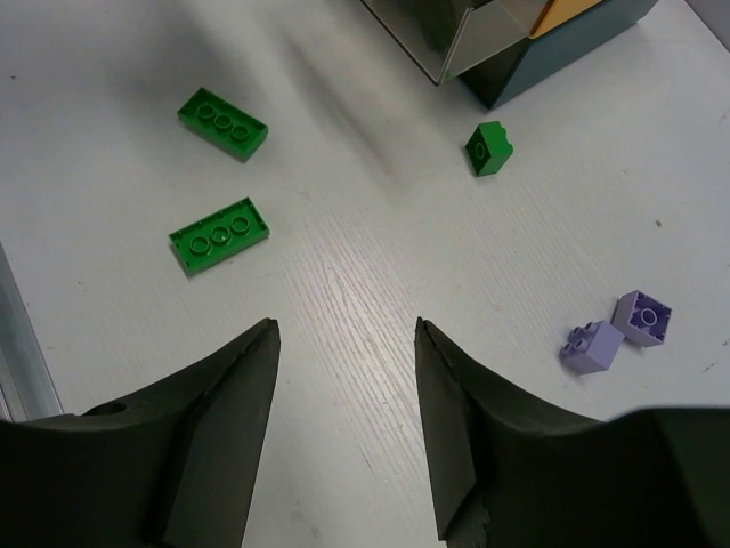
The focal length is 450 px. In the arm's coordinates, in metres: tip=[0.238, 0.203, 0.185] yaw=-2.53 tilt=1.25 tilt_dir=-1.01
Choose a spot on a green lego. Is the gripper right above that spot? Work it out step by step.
Green lego: at (236, 227)
Spot straight below the gripper: (316, 390)
Offset right in the image ~ -0.065 m
Offset up in the image ~ 0.115 m
Image right, in the arm's axes = (cos(yaw), sin(yaw)) = (cos(-2.53), sin(-2.53)) = (-0.819, -0.574)
Image up, in the arm's axes = (-sin(yaw), cos(yaw)) = (0.574, -0.819)
Move = offset right * image right + offset up * image up = -0.065 * (-0.819, -0.574) + 0.115 * (0.574, -0.819) = (0.119, -0.057) m
New position = tip + move = (0.238, 0.203) + (0.119, -0.057) = (0.357, 0.146) m
Length of the move = sqrt(0.119**2 + (-0.057)**2) = 0.132 m
Lined up (within 0.02 m)? 0.132 >= 0.02, so no
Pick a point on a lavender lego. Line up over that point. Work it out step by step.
Lavender lego: at (642, 316)
Spot straight below the gripper: (316, 390)
Offset right in the image ~ 0.251 m
Offset up in the image ~ 0.061 m
Image right, in the arm's axes = (cos(yaw), sin(yaw)) = (cos(-2.53), sin(-2.53)) = (-0.819, -0.574)
Image up, in the arm's axes = (-sin(yaw), cos(yaw)) = (0.574, -0.819)
Move = offset right * image right + offset up * image up = 0.251 * (-0.819, -0.574) + 0.061 * (0.574, -0.819) = (-0.171, -0.194) m
New position = tip + move = (0.238, 0.203) + (-0.171, -0.194) = (0.067, 0.009) m
Length of the move = sqrt((-0.171)**2 + (-0.194)**2) = 0.259 m
Lined up to begin with (within 0.02 m)? 0.259 >= 0.02, so no
